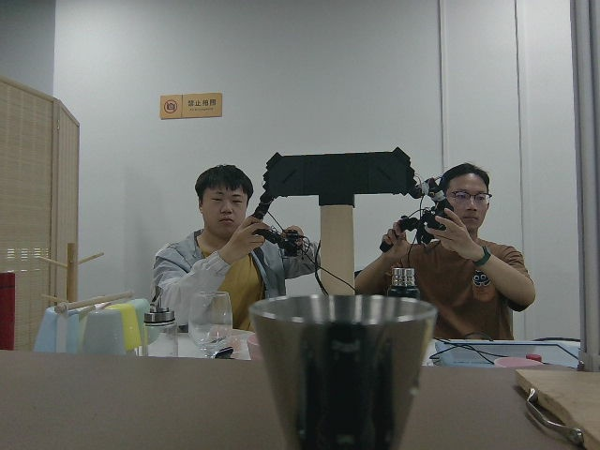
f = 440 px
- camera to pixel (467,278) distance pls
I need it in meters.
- Around 1.590 meters.
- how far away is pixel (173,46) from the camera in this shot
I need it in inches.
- Around 108.1 inches.
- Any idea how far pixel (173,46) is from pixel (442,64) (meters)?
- Around 1.642 meters.
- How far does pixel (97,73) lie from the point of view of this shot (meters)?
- Around 2.802 meters.
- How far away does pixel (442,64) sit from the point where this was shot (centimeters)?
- Around 251.0 centimeters.
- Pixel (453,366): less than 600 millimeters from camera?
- No.
